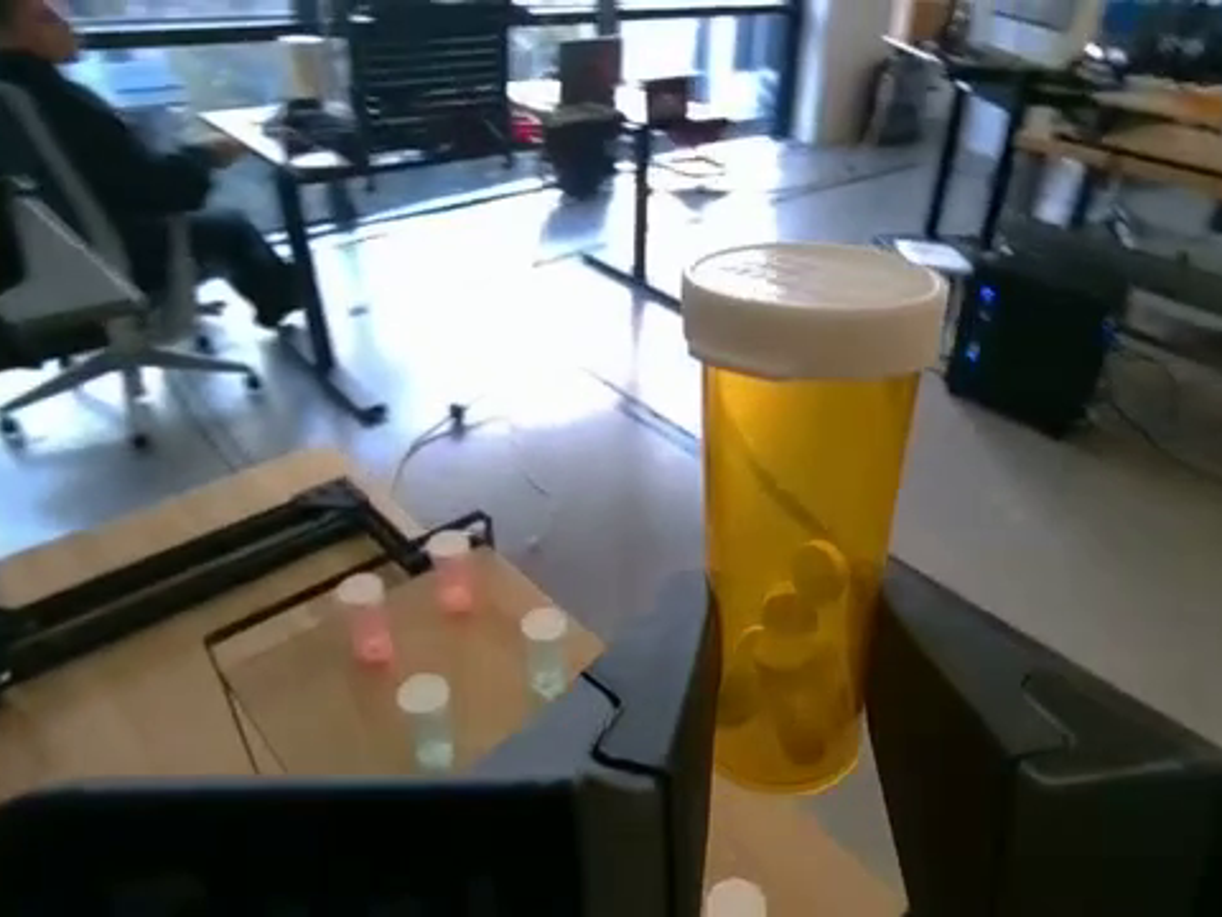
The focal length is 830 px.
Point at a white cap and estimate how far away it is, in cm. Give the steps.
Pixel: (800, 309)
Edges: (683, 310), (943, 310)
Span in the image = 943 - 683 = 260 px
True span ~ 2.5 cm
Distance = focal length * true span / span in the image = 830 * 2.5 / 260 = 8.0 cm
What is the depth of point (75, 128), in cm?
197.4
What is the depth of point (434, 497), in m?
2.339
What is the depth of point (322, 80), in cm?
245.8
